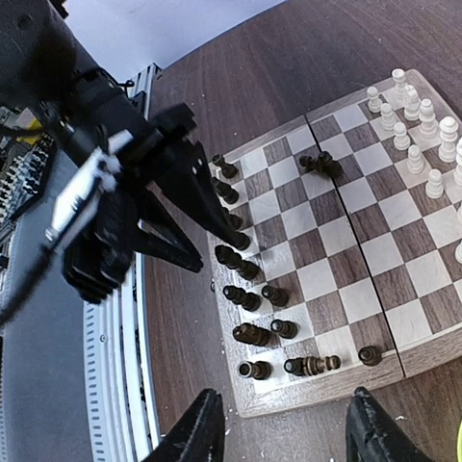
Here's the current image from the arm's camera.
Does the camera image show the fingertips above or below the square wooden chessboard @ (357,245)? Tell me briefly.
In the camera image, the fingertips are below the square wooden chessboard @ (357,245).
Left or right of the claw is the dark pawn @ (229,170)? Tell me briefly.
Left, judging by the image.
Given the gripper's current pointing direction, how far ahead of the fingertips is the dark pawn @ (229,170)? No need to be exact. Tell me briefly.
Approx. 29 cm.
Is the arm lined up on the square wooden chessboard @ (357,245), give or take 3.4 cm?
nope
